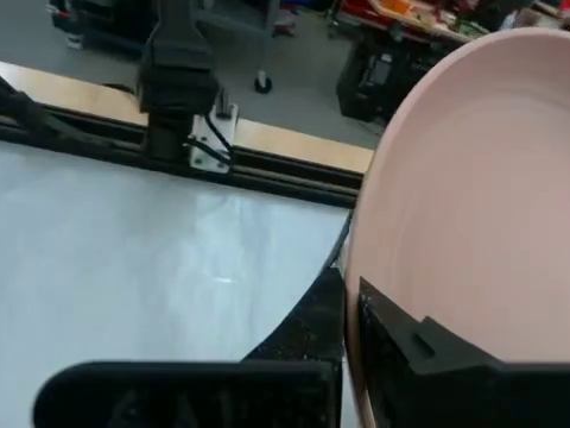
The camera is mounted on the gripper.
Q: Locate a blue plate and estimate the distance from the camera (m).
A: not in view
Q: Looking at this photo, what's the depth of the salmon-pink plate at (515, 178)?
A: 0.145 meters
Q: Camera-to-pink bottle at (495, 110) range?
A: not in this picture
